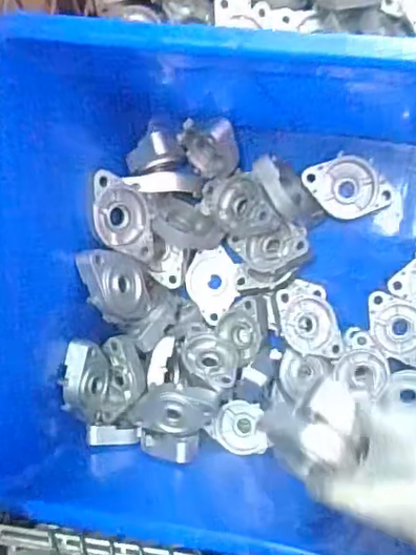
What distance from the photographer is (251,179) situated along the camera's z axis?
0.689 metres

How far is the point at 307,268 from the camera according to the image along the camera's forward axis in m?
0.709

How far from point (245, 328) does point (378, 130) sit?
0.257 m

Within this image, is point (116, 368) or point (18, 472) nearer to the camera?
point (18, 472)

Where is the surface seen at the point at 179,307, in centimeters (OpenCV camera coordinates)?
(-3.2, 3.7, 70.9)

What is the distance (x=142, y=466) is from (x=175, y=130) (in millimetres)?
362

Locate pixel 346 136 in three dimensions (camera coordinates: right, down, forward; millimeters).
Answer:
(153, -148, 710)

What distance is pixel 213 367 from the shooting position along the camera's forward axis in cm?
67.9

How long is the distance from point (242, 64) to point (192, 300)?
25.4 centimetres

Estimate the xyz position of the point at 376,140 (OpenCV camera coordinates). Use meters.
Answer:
(0.186, -0.144, 0.704)

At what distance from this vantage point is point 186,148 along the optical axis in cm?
71.1

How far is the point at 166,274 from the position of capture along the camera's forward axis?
2.397 feet

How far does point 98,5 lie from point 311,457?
2.124 feet

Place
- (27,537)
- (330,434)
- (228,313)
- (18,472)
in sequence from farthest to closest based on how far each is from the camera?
(228,313) → (18,472) → (27,537) → (330,434)

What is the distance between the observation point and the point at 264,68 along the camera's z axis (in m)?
0.672

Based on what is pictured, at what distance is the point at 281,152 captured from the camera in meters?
0.725

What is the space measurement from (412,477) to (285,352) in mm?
324

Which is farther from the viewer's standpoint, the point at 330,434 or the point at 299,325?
the point at 299,325

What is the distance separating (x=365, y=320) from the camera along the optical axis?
69.9 cm

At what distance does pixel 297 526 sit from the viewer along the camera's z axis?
0.639 metres

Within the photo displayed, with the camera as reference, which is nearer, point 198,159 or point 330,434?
point 330,434

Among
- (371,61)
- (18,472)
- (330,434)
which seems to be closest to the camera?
(330,434)

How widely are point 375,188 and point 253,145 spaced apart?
0.466 ft
